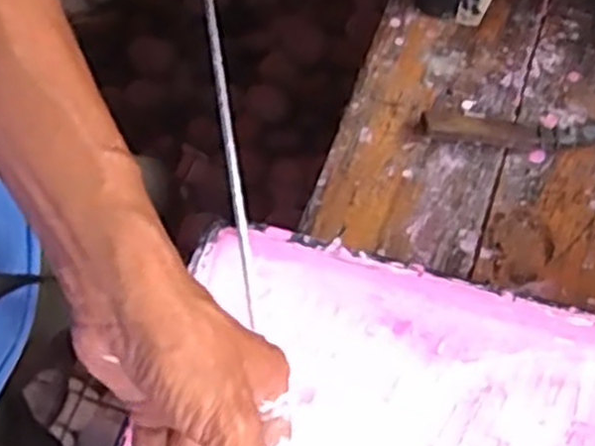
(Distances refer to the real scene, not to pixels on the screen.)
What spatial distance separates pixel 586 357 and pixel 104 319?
11.30 inches

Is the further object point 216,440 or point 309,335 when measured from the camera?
point 309,335

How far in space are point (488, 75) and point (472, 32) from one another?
0.130 feet

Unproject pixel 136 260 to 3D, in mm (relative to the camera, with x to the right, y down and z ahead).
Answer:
(-59, 13, 313)

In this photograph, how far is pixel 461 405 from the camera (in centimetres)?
46.7

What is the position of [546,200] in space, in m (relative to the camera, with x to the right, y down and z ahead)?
(0.173, -0.015, 0.527)

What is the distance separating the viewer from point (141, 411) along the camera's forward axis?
0.374 meters

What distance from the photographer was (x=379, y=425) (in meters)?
0.469

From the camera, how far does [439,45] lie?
0.578 meters

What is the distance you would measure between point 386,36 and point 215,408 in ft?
1.177

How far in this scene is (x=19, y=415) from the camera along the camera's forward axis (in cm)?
63.8

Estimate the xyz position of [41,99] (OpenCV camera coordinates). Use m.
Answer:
(-0.095, -0.048, 0.314)

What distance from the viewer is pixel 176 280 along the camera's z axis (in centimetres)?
32.1

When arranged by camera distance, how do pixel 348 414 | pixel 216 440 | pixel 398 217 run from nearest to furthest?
pixel 216 440 < pixel 348 414 < pixel 398 217

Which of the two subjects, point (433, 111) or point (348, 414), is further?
point (433, 111)

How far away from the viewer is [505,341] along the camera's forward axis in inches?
18.59

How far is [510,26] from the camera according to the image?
575mm

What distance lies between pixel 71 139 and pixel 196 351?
0.307 ft

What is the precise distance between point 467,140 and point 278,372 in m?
0.254

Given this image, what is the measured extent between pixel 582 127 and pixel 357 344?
22.3cm

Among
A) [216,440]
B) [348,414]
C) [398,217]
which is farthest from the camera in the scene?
[398,217]

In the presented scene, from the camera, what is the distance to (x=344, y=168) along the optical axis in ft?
1.816
